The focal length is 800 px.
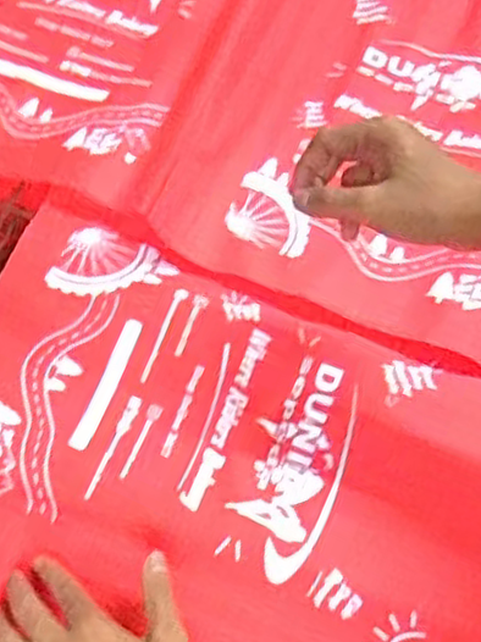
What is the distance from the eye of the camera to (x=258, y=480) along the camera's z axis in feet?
1.884

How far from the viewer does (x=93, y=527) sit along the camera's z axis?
21.63 inches

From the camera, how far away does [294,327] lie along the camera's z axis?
0.633 m

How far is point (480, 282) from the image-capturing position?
650mm

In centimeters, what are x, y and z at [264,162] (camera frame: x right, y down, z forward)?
(1.9, -13.7, 71.2)

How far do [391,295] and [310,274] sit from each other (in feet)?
0.214

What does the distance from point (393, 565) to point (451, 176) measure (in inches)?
10.31

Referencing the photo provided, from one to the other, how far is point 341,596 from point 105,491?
0.579 ft

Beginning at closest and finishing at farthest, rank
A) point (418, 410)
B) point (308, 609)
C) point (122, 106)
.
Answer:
1. point (308, 609)
2. point (418, 410)
3. point (122, 106)

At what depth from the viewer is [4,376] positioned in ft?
1.955

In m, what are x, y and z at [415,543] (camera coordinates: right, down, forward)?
(0.121, 0.156, 0.563)

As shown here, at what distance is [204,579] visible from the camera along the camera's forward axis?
54.1 cm

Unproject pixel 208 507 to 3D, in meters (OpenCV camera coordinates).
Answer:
(-0.023, 0.132, 0.560)

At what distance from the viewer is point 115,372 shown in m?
0.607

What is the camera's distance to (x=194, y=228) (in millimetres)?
658

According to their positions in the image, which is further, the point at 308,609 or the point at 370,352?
the point at 370,352

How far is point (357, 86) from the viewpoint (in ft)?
2.473

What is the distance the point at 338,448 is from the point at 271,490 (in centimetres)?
5.9

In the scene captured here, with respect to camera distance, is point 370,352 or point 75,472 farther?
point 370,352

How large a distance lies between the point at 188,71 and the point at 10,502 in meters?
0.424

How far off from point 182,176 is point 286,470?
0.267 m

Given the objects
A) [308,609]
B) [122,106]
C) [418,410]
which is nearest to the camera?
[308,609]

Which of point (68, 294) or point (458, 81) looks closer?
point (68, 294)
